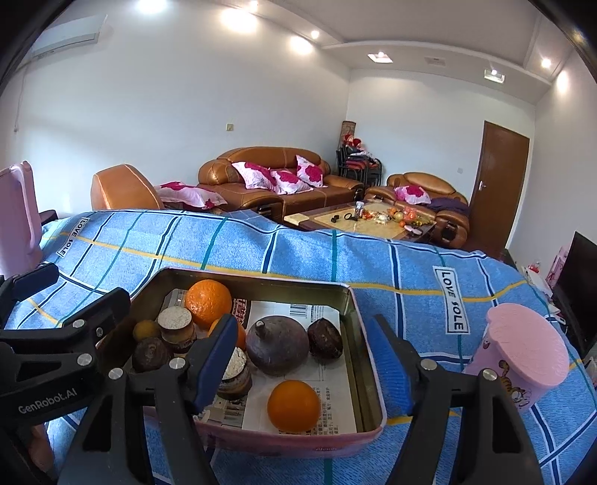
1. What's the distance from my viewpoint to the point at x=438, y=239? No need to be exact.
around 99 in
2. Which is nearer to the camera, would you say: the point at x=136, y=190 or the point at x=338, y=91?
the point at x=136, y=190
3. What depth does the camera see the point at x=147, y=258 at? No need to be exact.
around 10 in
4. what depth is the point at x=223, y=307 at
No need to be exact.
around 8 in
